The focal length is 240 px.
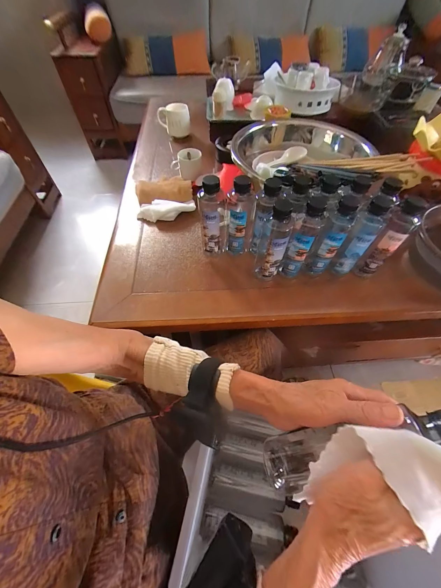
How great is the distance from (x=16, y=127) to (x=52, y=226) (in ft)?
1.451

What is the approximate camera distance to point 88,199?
150.3 cm

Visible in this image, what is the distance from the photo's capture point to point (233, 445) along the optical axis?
515mm

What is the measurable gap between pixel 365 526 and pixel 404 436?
71 millimetres

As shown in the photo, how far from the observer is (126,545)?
0.281m

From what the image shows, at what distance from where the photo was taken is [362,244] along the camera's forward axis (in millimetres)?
447

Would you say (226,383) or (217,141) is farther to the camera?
(217,141)

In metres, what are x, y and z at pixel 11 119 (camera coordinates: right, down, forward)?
(-0.928, -0.776, 1.052)

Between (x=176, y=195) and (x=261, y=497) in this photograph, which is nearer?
(x=261, y=497)

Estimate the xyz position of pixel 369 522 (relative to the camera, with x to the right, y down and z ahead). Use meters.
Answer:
(0.108, 0.165, 0.171)

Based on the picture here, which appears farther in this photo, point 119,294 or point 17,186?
point 17,186

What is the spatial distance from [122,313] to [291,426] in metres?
0.365

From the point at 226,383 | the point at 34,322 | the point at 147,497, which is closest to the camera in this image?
the point at 34,322

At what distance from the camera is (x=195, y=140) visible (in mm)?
940

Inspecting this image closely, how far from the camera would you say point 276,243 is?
1.400 ft

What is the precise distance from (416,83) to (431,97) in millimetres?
77

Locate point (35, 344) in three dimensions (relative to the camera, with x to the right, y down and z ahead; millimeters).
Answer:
(-169, 47, 217)

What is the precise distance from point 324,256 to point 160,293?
0.350m

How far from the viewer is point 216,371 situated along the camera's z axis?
282 millimetres

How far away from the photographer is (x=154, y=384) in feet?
1.032

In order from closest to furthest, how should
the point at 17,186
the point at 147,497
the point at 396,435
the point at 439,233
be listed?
the point at 396,435, the point at 147,497, the point at 439,233, the point at 17,186

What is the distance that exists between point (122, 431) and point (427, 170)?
0.796 meters

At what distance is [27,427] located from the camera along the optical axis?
0.660 feet
